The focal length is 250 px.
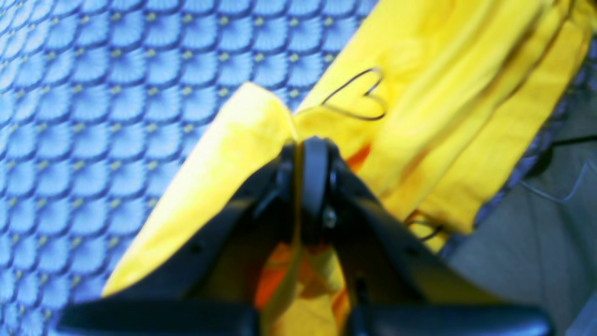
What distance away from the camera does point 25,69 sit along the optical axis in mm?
187

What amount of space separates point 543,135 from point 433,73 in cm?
9.6

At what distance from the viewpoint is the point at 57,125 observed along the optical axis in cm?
18.6

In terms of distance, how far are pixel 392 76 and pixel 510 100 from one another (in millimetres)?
80

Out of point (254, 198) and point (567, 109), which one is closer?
point (254, 198)

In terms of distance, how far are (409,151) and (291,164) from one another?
9.6cm

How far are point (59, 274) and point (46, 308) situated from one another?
0.087 ft

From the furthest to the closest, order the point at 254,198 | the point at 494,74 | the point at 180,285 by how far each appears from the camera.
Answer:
the point at 494,74, the point at 254,198, the point at 180,285

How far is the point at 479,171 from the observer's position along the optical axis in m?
0.17

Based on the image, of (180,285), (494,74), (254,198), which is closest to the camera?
(180,285)

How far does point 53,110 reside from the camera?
18.7 cm

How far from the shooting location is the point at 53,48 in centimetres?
18.8

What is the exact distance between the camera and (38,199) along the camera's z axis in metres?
0.18

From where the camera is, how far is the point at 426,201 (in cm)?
16.6

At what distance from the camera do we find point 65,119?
18.7 cm

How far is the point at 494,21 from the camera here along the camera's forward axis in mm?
159

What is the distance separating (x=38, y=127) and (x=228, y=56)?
152 millimetres

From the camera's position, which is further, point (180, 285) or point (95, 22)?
point (95, 22)

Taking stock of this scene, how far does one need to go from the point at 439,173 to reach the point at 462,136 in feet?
0.10

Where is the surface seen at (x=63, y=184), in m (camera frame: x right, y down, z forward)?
(-0.177, 0.010, 0.184)

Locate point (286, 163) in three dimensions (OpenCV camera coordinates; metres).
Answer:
(-0.007, -0.003, 0.100)

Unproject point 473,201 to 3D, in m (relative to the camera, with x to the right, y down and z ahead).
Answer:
(0.111, 0.020, 0.164)
